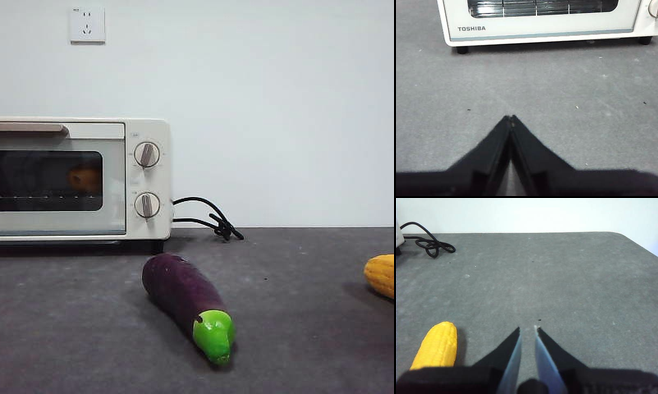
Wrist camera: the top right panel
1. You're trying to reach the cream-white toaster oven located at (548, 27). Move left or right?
Right
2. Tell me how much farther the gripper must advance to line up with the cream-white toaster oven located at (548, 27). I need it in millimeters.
About 274 mm
